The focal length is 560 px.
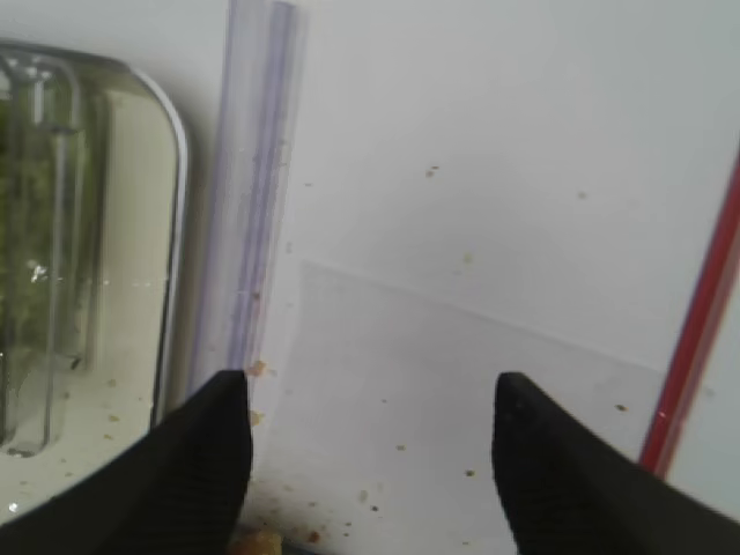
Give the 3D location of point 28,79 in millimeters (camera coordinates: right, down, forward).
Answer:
(-102, -54, 169)

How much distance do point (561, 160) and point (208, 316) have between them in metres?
0.15

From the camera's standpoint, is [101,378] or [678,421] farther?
[101,378]

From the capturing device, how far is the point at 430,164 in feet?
0.67

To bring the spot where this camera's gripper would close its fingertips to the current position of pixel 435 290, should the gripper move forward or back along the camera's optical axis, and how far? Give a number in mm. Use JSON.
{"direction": "forward", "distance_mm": 95}

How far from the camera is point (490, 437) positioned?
222 millimetres

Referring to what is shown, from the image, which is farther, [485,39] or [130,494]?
[485,39]

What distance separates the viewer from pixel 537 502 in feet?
0.31

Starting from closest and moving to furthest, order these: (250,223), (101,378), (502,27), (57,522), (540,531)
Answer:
(57,522)
(540,531)
(502,27)
(250,223)
(101,378)

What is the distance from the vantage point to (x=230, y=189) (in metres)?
0.22

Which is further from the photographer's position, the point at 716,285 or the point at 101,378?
the point at 101,378

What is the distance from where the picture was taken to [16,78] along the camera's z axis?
16.8 centimetres

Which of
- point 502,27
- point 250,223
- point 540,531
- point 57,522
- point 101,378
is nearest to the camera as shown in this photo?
point 57,522

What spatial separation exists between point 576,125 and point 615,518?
15.4cm

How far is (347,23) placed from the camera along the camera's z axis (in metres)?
0.20

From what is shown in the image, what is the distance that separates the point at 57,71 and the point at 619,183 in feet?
0.61

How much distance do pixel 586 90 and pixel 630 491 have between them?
15.2 centimetres

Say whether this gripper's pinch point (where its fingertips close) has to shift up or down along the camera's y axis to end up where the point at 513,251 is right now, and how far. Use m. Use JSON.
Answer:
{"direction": "up", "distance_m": 0.036}

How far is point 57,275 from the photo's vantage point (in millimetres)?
203

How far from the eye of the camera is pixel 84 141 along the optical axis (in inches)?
8.07

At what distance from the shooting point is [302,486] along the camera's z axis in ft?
0.78

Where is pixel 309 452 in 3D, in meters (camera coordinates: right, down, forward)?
(-0.027, 0.080, 0.235)

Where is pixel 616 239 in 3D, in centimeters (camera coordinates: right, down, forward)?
(8.6, -0.7, 20.0)

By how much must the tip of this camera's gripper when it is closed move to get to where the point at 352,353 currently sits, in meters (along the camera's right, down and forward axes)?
(-0.008, 0.004, 0.105)

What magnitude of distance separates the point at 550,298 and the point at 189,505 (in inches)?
6.11

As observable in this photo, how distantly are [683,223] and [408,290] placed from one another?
9.8 centimetres

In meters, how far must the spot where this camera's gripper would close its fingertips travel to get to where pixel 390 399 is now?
0.11
